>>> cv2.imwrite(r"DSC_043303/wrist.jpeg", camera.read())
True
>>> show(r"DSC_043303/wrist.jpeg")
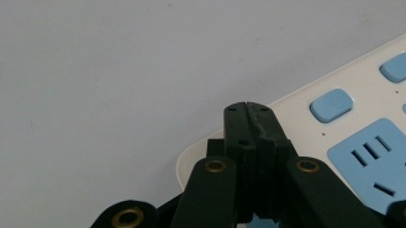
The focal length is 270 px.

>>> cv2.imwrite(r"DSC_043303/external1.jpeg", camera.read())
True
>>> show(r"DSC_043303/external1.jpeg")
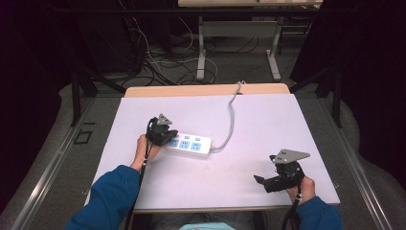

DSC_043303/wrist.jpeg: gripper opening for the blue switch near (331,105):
1.2 centimetres
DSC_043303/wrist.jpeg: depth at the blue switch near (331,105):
11.8 centimetres
